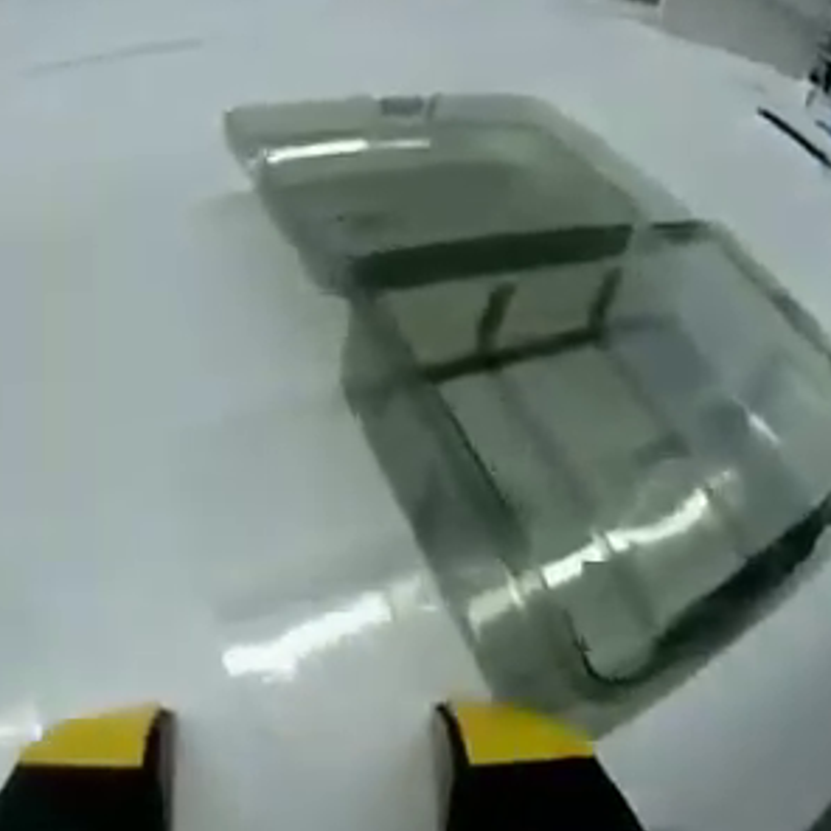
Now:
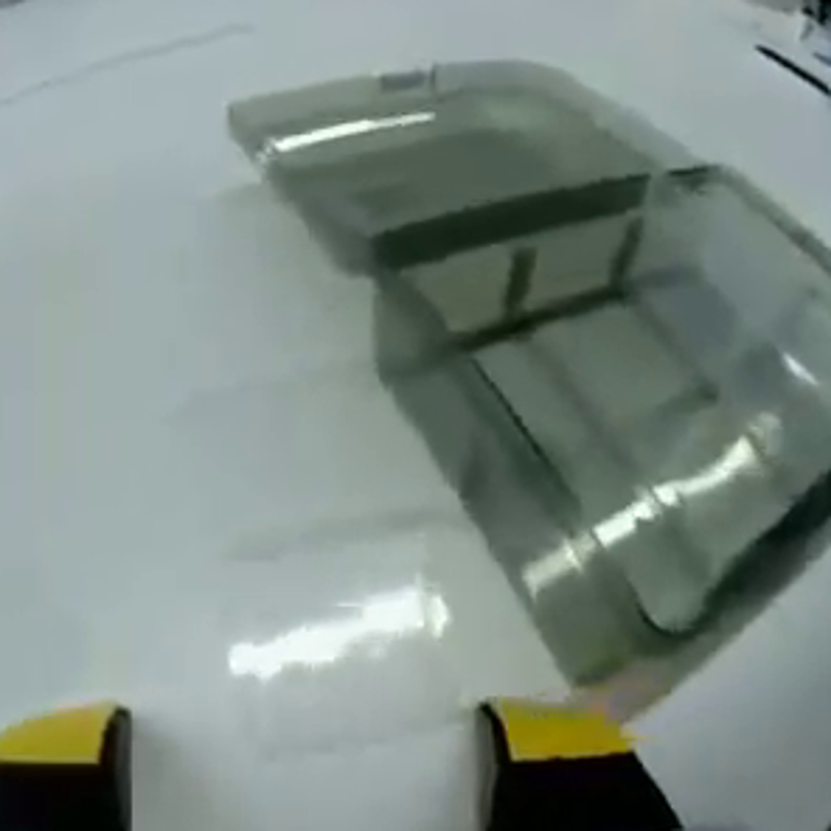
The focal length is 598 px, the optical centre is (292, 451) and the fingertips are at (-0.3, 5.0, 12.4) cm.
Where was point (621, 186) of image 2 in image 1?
[605, 233]
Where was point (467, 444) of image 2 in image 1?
[423, 474]
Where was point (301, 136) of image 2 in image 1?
[295, 150]
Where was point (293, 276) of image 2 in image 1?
[273, 290]
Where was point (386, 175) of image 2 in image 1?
[374, 198]
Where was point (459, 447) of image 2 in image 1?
[415, 476]
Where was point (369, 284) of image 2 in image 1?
[344, 305]
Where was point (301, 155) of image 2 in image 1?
[293, 170]
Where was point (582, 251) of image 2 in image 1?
[561, 292]
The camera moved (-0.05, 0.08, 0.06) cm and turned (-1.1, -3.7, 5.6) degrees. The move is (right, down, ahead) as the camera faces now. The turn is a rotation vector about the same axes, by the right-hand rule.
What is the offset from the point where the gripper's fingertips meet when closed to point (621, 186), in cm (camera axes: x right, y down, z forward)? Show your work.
Same point in image 1: (605, 233)
Lens distortion: too large to triangulate
Estimated depth ≈ 15.9 cm
Right of the camera ≈ 10.7 cm
Down from the camera ≈ -8.6 cm
From the fingertips = (right, down, depth) - fingertips = (10.7, -8.6, 15.9) - (-0.3, 5.0, 12.4) = (11.0, -13.6, 3.5) cm
Between the fingers? no
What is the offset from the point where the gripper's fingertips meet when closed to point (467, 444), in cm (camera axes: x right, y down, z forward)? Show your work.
Same point in image 1: (423, 474)
Lens distortion: small
Corrected for the turn = (423, 474) rotated by (1.1, 3.7, -5.6) degrees = (465, 448)
Disparity in y = 448 - 444 = 4 px, too small to triangulate
Estimated depth ≈ 13.2 cm
Right of the camera = (x - centre x) · depth / focal length = (467 - 292) · 13.2 / 598 = 3.9 cm
Down from the camera = (y - centre y) · depth / focal length = (444 - 451) · 13.2 / 598 = -0.2 cm
From the fingertips = (right, down, depth) - fingertips = (3.9, -0.2, 13.2) - (-0.3, 5.0, 12.4) = (4.2, -5.2, 0.8) cm
Between the fingers? no
